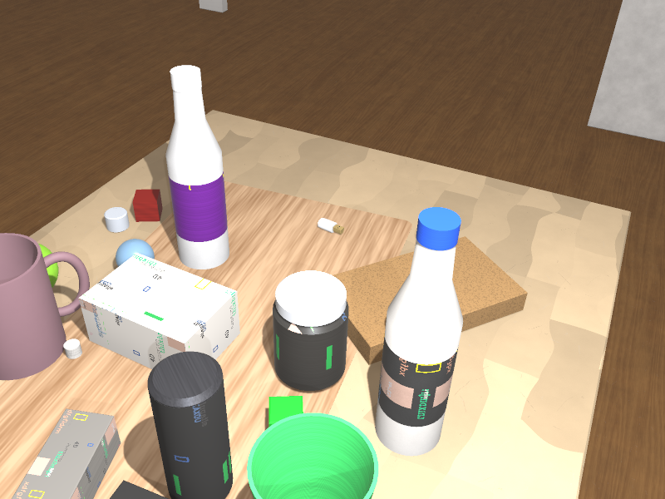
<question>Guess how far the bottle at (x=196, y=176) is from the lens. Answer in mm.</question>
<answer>~712 millimeters</answer>
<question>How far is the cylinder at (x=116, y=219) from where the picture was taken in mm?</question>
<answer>~828 millimeters</answer>
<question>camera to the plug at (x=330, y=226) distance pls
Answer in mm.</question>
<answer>~847 millimeters</answer>
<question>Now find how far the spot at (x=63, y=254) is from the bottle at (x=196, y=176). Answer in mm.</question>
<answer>~156 millimeters</answer>
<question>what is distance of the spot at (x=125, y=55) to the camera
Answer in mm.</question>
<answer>~3133 millimeters</answer>
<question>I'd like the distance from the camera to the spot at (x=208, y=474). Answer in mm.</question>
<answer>~510 millimeters</answer>
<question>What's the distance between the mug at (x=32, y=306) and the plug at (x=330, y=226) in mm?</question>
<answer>~368 millimeters</answer>
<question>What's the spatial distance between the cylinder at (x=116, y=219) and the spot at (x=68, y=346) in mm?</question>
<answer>~212 millimeters</answer>
